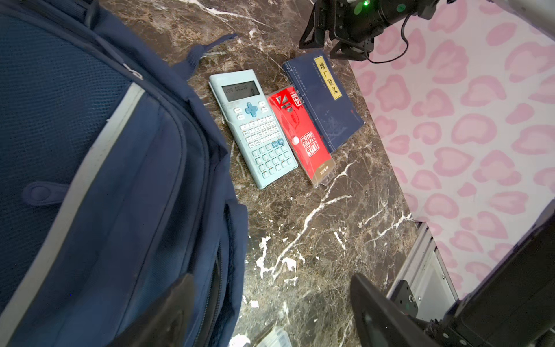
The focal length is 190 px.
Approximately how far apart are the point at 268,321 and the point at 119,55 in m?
0.32

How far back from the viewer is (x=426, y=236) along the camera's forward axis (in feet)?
1.78

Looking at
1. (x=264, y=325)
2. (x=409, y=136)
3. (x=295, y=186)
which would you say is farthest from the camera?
(x=409, y=136)

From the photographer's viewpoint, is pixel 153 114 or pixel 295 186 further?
pixel 295 186

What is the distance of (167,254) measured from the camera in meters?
0.15

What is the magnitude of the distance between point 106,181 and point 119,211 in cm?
2.2

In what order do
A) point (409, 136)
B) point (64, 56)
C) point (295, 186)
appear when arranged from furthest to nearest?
point (409, 136) → point (295, 186) → point (64, 56)

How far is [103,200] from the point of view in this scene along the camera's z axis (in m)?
0.14

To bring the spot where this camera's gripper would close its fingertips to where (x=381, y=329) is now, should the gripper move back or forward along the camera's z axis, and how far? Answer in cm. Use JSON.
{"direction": "back", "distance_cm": 2.3}

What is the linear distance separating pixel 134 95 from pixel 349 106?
0.41 meters

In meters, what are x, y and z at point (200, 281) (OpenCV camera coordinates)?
(-0.055, 0.080, 0.153)

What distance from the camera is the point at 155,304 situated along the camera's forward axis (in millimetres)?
70

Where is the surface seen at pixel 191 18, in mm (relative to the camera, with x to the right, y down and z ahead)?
(-116, -214, 287)

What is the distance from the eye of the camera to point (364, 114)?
1.657 ft

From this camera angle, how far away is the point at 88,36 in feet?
0.51

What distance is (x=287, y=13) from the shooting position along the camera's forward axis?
0.42m

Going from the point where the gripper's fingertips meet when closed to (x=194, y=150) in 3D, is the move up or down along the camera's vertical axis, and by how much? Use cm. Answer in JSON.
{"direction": "up", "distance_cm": 7.1}

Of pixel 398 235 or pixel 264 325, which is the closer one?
pixel 264 325

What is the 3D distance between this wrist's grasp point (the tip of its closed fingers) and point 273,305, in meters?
0.20

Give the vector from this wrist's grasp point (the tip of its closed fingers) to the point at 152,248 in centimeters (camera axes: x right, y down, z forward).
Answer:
(-8.9, 0.2, 5.3)

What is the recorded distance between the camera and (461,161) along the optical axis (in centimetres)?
47.0

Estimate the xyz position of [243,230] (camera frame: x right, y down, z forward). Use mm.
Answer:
(-27, 55, 199)

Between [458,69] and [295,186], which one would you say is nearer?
[295,186]

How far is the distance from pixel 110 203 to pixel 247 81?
9.19 inches

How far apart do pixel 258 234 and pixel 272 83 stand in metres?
0.24

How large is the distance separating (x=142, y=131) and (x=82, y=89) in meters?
0.04

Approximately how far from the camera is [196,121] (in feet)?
0.64
